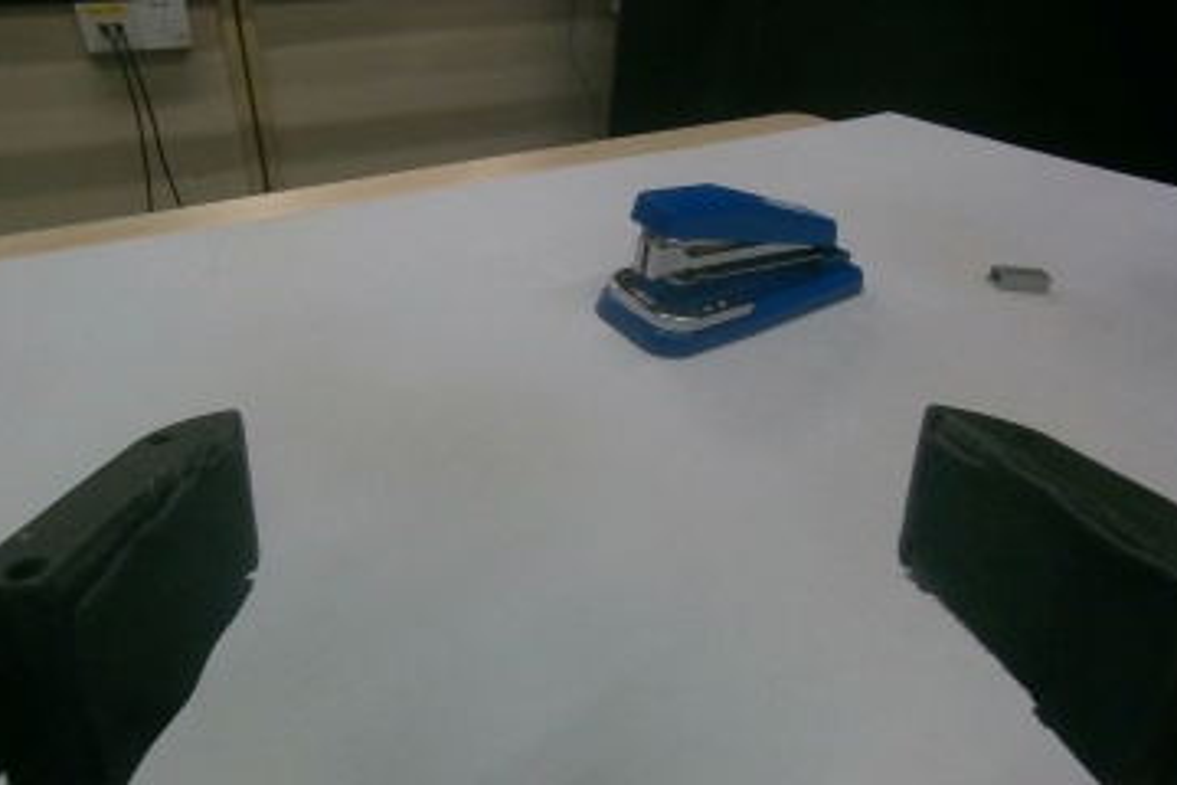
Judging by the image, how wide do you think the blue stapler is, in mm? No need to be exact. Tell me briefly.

To grasp the blue stapler, the gripper must open about 66 millimetres.

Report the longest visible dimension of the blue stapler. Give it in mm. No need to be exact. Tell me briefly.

The estimate for the length of the blue stapler is 113 millimetres.

